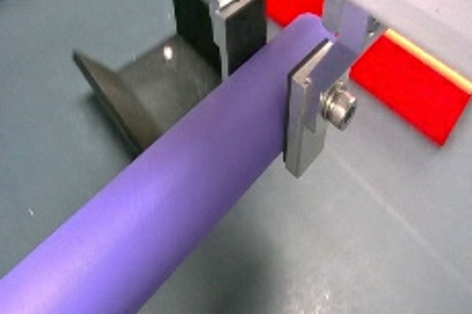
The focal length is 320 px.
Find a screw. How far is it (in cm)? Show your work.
Position in the image: (339, 105)
Edges: (324, 97), (353, 112)
Size in the image = √((353 - 324)² + (112 - 97)²) = 33 px
Real size ≈ 1.2 cm
Depth = focal length × real size / size in the image = 320 × 1.2 / 33 = 11.6 cm
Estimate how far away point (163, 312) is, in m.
0.21
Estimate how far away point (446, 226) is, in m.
0.24
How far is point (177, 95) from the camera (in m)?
0.28
